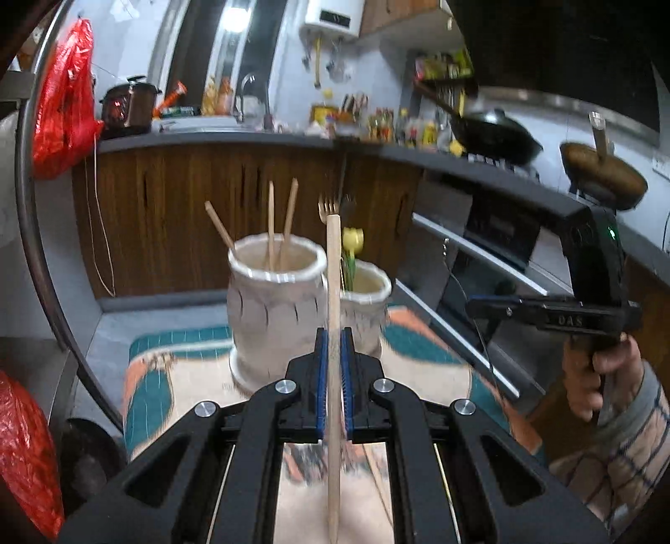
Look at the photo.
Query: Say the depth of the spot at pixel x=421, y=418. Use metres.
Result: 0.063 m
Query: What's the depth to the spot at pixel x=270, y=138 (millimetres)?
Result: 874 mm
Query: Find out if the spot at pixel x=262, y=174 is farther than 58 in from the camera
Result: no
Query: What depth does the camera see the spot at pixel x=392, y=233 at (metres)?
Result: 0.831 m
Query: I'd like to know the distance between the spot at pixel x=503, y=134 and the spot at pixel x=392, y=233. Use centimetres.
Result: 50.6 cm
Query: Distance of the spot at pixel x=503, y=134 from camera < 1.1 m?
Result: yes
